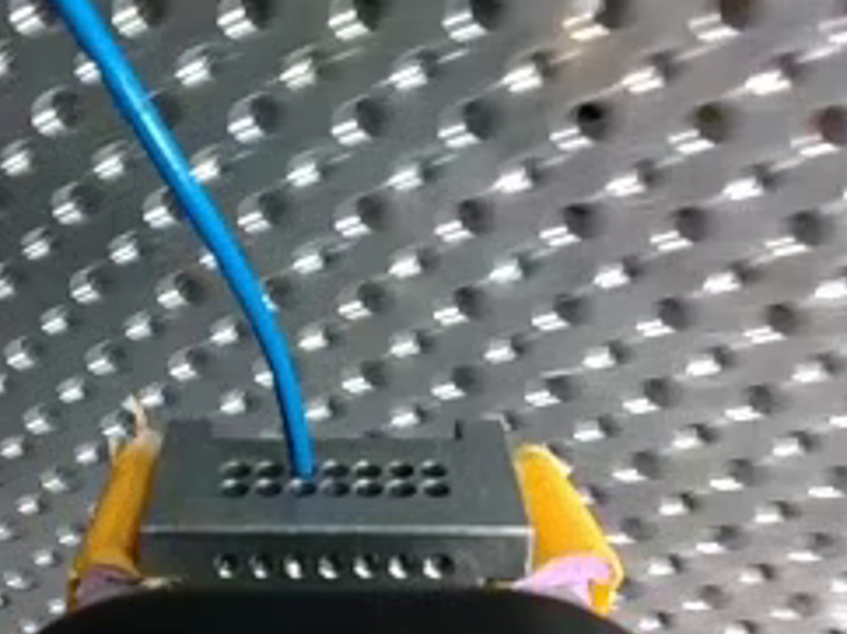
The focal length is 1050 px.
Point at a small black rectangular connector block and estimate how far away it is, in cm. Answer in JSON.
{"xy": [404, 516], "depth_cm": 10.8}
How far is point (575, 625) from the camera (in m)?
0.083
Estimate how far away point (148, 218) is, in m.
0.218
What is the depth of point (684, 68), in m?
0.179
